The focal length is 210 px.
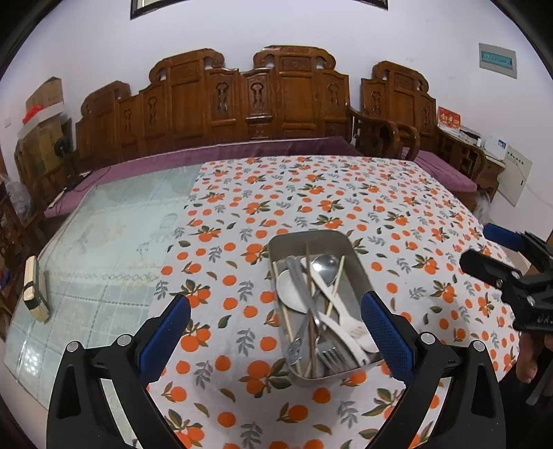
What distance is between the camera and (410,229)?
40.5 cm

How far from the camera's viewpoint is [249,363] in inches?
8.75

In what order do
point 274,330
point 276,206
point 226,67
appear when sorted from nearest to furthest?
point 274,330, point 276,206, point 226,67

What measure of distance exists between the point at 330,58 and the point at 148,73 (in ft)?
3.982

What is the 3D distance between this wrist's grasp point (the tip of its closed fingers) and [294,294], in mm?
149

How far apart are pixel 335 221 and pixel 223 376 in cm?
34.6

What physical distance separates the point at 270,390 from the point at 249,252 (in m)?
0.227

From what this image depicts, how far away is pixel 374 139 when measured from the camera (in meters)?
0.916

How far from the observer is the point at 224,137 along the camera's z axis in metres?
1.199

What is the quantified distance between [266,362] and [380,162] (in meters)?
0.747

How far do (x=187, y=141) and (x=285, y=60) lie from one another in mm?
815

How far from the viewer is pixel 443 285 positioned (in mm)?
287

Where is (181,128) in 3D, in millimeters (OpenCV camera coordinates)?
(-605, -682, 1143)

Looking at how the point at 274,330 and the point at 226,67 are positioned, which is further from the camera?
the point at 226,67

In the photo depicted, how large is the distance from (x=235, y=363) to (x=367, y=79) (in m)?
1.621

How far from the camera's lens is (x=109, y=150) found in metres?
1.116

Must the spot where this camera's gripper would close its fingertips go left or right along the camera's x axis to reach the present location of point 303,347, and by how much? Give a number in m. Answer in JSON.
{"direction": "right", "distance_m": 0.034}

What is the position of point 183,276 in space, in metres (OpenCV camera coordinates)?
(-0.152, 0.068, 0.323)

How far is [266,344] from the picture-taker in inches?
9.54

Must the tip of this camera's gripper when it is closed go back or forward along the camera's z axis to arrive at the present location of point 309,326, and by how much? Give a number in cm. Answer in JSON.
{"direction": "forward", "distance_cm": 12.2}

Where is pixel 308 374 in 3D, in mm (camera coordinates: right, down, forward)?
(38, 163, 209)

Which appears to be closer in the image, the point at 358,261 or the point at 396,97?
the point at 358,261

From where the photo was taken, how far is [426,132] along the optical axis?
1.210m

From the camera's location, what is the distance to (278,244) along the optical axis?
12.65 inches

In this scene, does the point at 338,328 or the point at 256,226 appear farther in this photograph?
the point at 256,226

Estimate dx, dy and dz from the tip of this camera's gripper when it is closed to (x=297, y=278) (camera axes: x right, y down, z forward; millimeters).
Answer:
(29, 25, 155)

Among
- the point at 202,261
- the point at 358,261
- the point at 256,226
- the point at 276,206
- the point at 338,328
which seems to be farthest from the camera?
the point at 276,206
